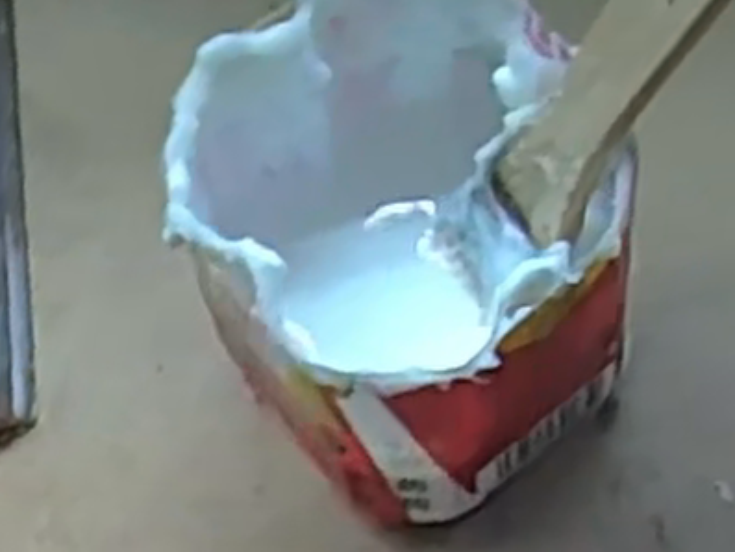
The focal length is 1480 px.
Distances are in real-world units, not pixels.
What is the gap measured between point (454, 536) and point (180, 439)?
57mm

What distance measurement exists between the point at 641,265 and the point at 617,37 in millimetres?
94

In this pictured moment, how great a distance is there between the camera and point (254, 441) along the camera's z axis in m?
0.292

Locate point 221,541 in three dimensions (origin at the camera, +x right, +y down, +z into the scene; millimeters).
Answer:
(-28, 50, 284)

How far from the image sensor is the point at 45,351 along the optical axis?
305 millimetres

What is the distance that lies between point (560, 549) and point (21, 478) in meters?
0.105

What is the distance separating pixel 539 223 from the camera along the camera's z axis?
0.240m

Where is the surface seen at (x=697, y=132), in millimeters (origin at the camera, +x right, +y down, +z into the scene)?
(67, -29, 306)

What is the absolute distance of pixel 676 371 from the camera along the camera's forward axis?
289 millimetres

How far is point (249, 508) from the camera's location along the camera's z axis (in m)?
0.286

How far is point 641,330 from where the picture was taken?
29.3 cm

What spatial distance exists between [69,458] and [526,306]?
117 mm

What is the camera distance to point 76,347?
30.6 centimetres

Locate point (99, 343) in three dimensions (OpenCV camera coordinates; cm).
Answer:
(-5.6, 1.4, 30.6)

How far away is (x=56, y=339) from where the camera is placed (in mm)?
307

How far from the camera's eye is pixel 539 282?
0.718ft
